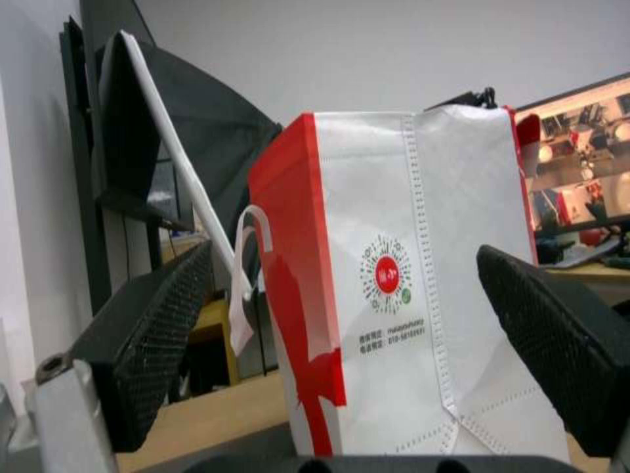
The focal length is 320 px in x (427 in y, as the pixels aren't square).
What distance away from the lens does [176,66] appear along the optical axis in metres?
0.957

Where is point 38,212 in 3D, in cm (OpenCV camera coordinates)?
(-69.0, -4.7, 79.1)

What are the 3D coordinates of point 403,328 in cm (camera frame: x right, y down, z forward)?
(6.7, 5.2, 24.6)

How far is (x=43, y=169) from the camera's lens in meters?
0.827

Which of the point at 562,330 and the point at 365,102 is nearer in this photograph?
the point at 562,330

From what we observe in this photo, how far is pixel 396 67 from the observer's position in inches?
99.49

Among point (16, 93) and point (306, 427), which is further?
point (16, 93)

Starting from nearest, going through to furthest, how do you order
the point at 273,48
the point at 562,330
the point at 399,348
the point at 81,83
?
the point at 562,330
the point at 399,348
the point at 81,83
the point at 273,48

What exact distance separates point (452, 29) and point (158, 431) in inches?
110.59

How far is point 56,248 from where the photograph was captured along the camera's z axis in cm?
83.5

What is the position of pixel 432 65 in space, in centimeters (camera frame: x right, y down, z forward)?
(92.3, -102.6, 253.2)

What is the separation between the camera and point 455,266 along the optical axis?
26.7 cm

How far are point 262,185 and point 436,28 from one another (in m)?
2.718

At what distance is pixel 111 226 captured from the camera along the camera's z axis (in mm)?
1011

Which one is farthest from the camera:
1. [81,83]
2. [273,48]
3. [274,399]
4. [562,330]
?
[273,48]

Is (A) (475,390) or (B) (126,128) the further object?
(B) (126,128)

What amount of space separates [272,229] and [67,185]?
0.906m

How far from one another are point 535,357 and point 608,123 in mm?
1351

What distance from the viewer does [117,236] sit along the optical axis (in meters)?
1.040

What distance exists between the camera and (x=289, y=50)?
249.6 cm

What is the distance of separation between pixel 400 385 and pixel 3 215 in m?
0.930

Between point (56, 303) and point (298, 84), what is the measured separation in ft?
6.725

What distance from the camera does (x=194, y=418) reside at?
2.168ft
